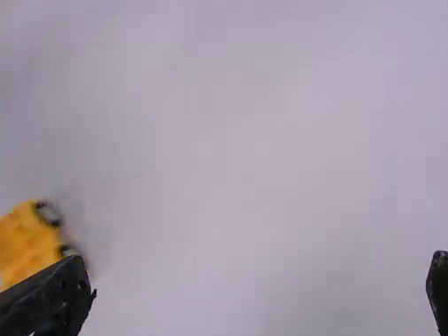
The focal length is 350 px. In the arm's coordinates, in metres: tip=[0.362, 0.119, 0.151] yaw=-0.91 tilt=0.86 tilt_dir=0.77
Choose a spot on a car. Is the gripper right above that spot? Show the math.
Car: at (25, 242)
Going straight down, the gripper lands at: (291, 287)
Gap right in the image ≈ -0.214 m
Gap up in the image ≈ 0.035 m
Image right, in the arm's axes = (cos(yaw), sin(yaw)) = (cos(-0.91), sin(-0.91)) = (0.614, -0.790)
Image up, in the arm's axes = (-sin(yaw), cos(yaw)) = (0.790, 0.614)
Move = gap right × image right + gap up × image up = -0.214 × (0.614, -0.790) + 0.035 × (0.790, 0.614) = (-0.104, 0.191) m
Target = tip + move = (0.362, 0.119) + (-0.104, 0.191) = (0.258, 0.310) m
Distance to move = √((-0.104)² + 0.191²) = 0.217 m
Lined up (within 0.02 m)? 0.217 ≥ 0.02, so no
